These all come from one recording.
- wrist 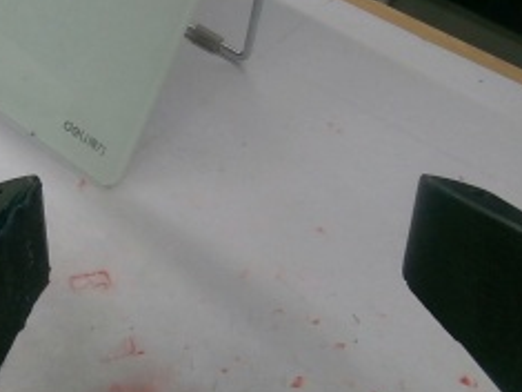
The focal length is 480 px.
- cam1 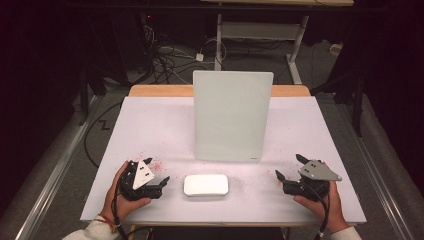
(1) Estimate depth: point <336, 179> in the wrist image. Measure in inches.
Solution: 10 inches
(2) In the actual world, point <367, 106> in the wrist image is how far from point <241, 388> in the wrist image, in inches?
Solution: 8 inches
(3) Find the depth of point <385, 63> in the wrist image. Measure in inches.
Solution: 14 inches
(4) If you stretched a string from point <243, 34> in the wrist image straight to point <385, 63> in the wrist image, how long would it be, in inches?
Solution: 4 inches
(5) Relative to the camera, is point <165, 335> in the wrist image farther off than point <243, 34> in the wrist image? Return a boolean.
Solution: false
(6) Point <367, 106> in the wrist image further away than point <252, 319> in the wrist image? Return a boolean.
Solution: true
